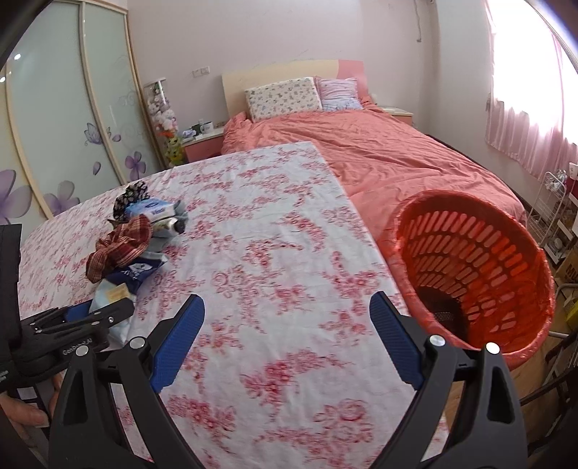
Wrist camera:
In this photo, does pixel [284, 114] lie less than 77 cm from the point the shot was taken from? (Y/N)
N
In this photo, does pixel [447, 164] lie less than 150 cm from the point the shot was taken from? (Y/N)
Y
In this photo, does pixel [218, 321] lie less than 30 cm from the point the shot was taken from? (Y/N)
Y
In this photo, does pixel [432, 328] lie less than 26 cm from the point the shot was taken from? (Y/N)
Y
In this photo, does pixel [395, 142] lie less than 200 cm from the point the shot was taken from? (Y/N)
Y
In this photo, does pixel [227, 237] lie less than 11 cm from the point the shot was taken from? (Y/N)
N
